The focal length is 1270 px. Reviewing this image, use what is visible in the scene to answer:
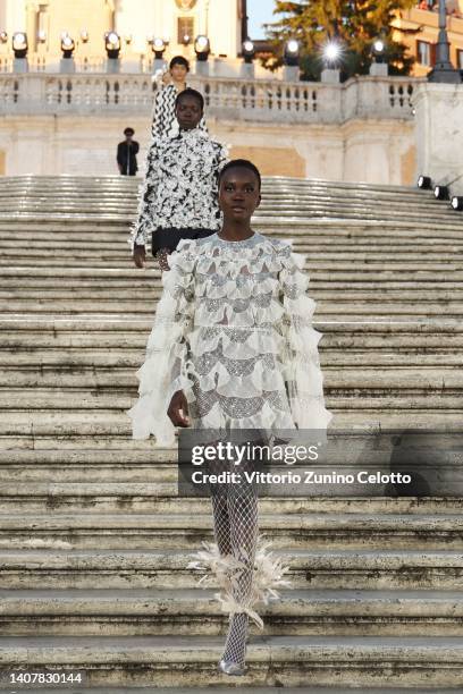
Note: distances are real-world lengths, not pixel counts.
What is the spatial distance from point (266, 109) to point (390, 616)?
84.6 ft

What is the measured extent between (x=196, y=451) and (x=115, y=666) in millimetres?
930

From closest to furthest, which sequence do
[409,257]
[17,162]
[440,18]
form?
[409,257] → [440,18] → [17,162]

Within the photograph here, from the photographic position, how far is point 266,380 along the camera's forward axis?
15.5 ft

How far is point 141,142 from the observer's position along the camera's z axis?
2983cm

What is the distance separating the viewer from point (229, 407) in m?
4.71

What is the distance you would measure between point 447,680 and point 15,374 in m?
3.87

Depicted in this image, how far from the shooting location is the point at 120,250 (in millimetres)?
12086

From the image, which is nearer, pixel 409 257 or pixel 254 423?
pixel 254 423

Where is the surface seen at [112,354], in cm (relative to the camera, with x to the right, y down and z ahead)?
(-76, 5, 810)

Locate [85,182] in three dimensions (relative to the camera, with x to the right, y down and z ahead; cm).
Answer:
(-206, -233, 1791)

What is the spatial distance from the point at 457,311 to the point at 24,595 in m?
5.03

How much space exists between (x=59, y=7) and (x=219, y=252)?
52052mm

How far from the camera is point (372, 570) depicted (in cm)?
568

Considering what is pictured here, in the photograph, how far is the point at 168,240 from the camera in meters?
7.96

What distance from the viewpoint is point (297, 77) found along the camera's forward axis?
32.2m

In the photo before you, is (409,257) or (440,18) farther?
(440,18)

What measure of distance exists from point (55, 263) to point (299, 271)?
21.5ft

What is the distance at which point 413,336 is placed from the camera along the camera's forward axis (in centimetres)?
868

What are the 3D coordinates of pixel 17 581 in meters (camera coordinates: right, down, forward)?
(-0.95, 1.04, 5.64)

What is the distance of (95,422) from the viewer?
7.16 m

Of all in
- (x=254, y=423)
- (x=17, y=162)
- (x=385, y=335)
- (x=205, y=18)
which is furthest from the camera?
(x=205, y=18)
